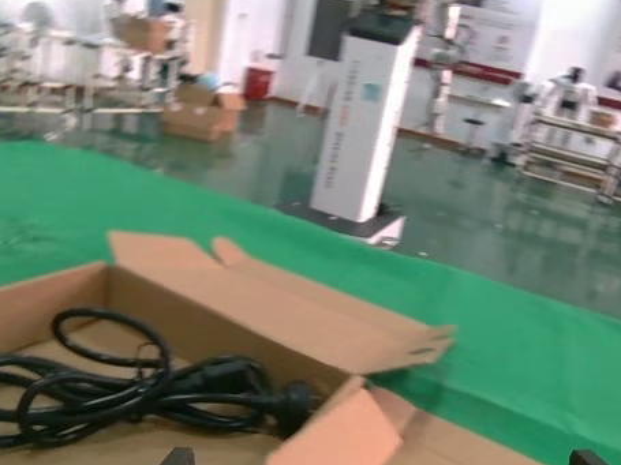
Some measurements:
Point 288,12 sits 6.6 meters from the camera.
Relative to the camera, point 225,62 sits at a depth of 6.6 meters.
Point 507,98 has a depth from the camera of 6.1 meters.
